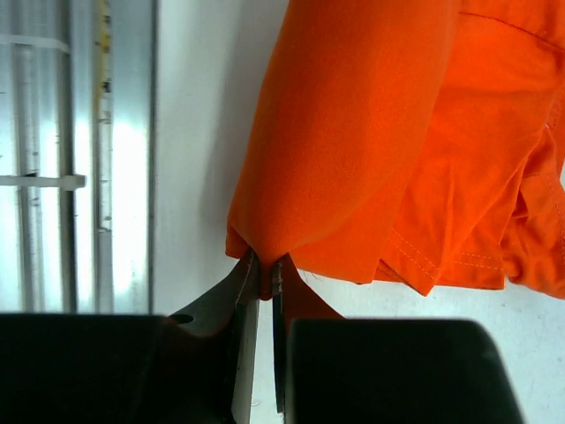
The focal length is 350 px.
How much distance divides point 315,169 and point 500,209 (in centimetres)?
13.8

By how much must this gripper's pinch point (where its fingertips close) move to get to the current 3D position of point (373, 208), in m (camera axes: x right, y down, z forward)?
(0.051, -0.021, 0.021)

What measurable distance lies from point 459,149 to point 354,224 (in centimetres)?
7.9

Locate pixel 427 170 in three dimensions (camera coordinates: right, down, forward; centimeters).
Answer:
(8.0, -2.6, 19.0)

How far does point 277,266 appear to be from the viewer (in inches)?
4.84

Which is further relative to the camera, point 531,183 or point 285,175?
point 531,183

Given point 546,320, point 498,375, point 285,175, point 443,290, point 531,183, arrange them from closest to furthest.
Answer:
point 498,375 → point 285,175 → point 531,183 → point 443,290 → point 546,320

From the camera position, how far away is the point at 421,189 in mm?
191

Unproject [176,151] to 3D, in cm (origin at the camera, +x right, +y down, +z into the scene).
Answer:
(-5.7, -3.5, 18.5)

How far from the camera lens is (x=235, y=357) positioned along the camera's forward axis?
9.0 cm

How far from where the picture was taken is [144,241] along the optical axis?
0.192 metres

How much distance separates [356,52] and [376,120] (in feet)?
0.083

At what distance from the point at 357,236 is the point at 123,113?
0.139 m

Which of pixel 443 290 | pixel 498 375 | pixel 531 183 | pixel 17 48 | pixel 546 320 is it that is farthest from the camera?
pixel 546 320

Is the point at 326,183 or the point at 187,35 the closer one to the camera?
the point at 326,183

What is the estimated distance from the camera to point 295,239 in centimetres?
13.6

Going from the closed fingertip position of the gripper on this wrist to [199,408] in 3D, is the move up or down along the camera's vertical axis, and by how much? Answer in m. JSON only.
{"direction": "down", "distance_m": 0.019}

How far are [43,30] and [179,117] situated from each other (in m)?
0.074

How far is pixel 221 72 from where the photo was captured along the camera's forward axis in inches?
7.29

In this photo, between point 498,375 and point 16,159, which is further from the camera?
point 16,159

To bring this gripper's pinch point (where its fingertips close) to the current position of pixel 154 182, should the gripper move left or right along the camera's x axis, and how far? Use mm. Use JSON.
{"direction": "left", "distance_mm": 63}

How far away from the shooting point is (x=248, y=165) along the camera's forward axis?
0.455 feet

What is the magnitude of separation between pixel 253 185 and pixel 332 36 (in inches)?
2.39

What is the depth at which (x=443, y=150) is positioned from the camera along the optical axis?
190 mm

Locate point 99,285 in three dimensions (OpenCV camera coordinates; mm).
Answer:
(-102, 38, 190)

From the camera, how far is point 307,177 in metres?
0.131

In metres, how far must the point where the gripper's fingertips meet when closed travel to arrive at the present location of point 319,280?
0.078
